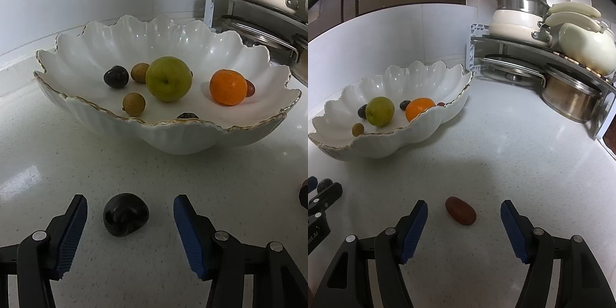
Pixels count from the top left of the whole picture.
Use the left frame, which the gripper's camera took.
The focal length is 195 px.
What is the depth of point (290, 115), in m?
0.206
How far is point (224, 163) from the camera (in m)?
0.160
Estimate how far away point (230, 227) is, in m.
0.121
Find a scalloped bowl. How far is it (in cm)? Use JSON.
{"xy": [253, 130], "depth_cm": 10.3}
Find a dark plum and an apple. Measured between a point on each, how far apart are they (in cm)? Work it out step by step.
Dark plum: at (126, 214), depth ≈ 11.3 cm
Apple: at (168, 78), depth ≈ 17.8 cm
Gap across the image ≈ 11.4 cm
Depth gap = 17.8 - 11.3 = 6.5 cm
Distance = √(gap across the image² + depth gap²) = √(11.4² + 6.5²) = 13.1 cm
